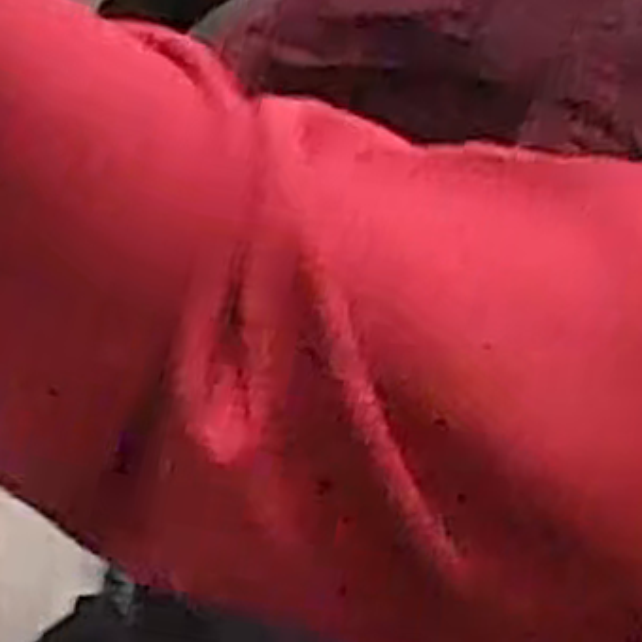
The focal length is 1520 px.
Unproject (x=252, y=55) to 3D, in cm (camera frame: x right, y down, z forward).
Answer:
(-4.4, -17.2, 97.4)

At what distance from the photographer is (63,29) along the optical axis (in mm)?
303

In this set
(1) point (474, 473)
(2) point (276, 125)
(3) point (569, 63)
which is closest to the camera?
(1) point (474, 473)

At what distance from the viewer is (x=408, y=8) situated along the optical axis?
3.121 ft

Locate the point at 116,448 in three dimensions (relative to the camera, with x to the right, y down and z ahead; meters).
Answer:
(-0.043, 0.026, 0.316)

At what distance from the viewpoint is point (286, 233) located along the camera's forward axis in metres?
0.316

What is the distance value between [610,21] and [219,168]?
2.230 ft

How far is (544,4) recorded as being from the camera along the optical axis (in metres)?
0.941

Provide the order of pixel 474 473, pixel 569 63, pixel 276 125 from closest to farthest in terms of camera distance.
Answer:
pixel 474 473 < pixel 276 125 < pixel 569 63

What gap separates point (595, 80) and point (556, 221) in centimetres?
69.5

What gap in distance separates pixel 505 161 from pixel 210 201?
2.44 inches

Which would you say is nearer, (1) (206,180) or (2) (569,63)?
(1) (206,180)

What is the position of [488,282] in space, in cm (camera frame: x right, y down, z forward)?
(3.4, -0.8, 31.3)

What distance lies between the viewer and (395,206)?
1.064ft

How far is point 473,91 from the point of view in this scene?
102.0cm

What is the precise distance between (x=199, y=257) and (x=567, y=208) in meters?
0.075

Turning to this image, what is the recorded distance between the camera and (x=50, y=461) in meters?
0.316

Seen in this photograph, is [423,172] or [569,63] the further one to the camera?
[569,63]

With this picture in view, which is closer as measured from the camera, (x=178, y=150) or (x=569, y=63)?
(x=178, y=150)

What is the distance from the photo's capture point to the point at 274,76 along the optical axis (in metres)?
0.998

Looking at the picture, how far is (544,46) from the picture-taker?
97.0 cm

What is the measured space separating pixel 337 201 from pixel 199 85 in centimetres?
4.0

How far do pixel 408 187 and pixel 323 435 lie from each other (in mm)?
55
